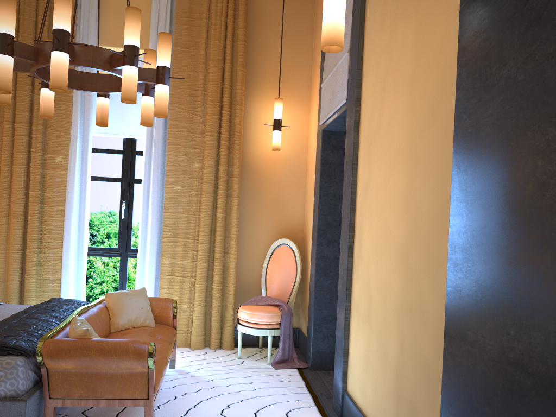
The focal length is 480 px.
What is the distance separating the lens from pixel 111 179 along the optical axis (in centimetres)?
513

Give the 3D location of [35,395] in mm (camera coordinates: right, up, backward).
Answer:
(-1295, -940, -2567)

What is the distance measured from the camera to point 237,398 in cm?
352

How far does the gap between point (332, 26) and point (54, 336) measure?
88.8 inches

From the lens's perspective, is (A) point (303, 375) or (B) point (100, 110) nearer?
(B) point (100, 110)

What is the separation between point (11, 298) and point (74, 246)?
2.42ft

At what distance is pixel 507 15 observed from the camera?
1211mm

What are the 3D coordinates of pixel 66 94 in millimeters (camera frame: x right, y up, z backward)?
(-2058, 1206, -4686)

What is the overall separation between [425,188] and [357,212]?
3.50 ft

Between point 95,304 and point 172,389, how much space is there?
887 mm

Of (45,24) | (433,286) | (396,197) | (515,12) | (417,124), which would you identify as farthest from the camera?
(45,24)

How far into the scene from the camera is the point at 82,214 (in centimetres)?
477

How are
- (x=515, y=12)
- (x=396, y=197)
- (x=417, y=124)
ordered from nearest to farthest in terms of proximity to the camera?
(x=515, y=12) < (x=417, y=124) < (x=396, y=197)

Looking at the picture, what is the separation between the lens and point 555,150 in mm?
1012

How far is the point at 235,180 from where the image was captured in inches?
191

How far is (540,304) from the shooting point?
3.39 ft

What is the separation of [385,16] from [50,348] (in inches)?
105

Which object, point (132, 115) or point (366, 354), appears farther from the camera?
point (132, 115)

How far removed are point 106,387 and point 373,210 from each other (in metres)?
1.82

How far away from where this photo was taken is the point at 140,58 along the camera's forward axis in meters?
5.14

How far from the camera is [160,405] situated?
3.32 m

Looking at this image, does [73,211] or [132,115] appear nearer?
[73,211]

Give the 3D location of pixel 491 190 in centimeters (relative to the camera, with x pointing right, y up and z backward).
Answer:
(55, 7, -124)
